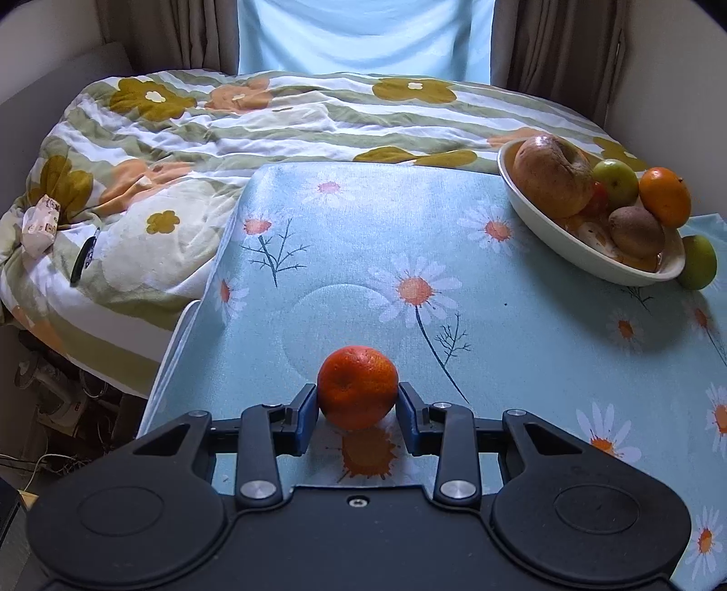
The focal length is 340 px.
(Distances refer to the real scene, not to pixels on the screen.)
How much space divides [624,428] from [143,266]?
2.119 ft

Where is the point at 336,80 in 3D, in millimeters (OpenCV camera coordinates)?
(-70, -769, 917)

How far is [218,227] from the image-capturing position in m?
0.54

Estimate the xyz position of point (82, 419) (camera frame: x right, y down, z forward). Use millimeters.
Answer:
(-854, 322, 750)

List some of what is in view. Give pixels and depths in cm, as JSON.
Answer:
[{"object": "small round orange tangerine", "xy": [357, 387], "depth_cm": 13.5}]

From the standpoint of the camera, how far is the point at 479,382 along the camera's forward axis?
175 mm

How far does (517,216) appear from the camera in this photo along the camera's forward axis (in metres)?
0.26

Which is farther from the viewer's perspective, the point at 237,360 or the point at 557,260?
the point at 557,260

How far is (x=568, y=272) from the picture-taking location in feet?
0.73

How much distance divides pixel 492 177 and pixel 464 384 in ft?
0.73

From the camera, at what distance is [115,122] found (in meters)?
0.69

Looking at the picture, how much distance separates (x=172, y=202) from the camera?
56.6 centimetres

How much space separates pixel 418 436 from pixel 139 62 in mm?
1753

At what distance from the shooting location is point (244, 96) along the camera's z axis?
920mm

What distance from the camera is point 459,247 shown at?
236mm

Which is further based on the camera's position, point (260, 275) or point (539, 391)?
point (260, 275)

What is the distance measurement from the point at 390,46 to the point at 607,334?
1508 millimetres

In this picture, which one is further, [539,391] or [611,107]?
[611,107]
